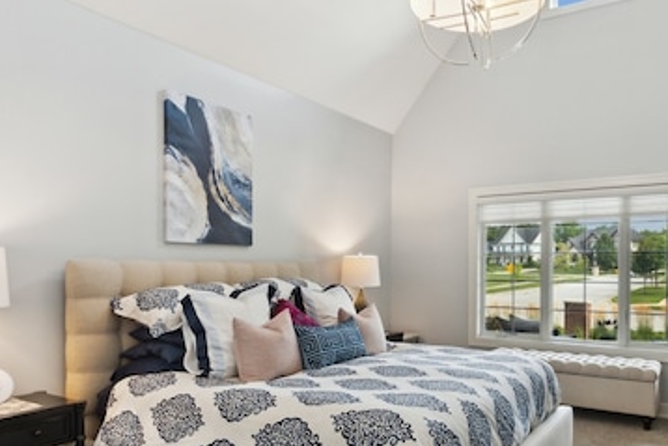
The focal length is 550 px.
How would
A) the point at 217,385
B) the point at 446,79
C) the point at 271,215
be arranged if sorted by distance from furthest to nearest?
the point at 446,79 > the point at 271,215 > the point at 217,385

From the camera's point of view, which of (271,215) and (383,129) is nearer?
(271,215)

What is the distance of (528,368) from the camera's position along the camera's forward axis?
2.89 m

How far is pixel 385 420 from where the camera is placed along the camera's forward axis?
194 cm

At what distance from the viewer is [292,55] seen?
14.3 ft

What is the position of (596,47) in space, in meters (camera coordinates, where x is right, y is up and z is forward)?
(2.22, 1.47, 4.58)

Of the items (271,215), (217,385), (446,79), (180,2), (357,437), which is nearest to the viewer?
(357,437)

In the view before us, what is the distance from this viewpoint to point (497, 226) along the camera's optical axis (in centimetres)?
514

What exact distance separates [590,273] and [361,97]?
2.58 metres

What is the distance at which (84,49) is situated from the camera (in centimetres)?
336

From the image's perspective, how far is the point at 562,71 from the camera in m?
4.74

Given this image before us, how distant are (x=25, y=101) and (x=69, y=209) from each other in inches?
22.3

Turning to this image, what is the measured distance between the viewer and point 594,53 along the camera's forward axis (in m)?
4.59

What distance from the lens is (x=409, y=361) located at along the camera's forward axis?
3050 millimetres

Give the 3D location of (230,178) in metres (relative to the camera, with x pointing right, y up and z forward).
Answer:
(-0.70, 0.30, 4.05)

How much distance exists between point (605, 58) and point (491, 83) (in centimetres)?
101

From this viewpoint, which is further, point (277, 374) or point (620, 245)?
point (620, 245)

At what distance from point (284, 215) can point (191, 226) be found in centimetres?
93

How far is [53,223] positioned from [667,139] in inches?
169

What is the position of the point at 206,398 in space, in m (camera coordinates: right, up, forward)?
(-0.55, -0.78, 2.46)

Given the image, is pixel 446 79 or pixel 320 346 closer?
pixel 320 346

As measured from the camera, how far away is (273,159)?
444cm

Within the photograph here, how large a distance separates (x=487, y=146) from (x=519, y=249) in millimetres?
1005
